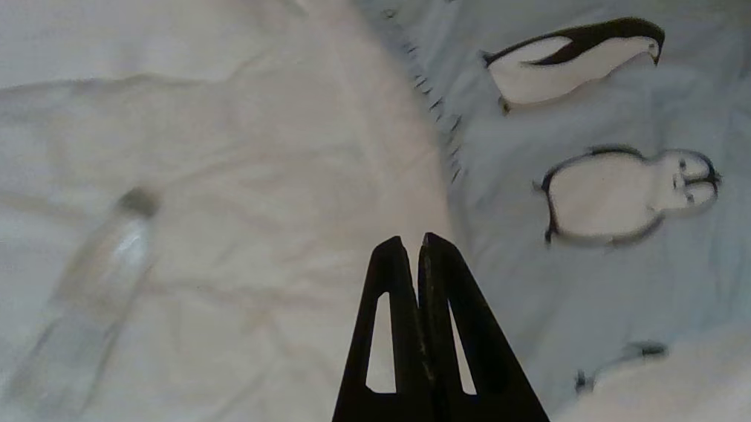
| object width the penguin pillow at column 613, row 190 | 6.7cm |
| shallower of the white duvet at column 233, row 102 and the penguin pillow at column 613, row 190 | the penguin pillow |
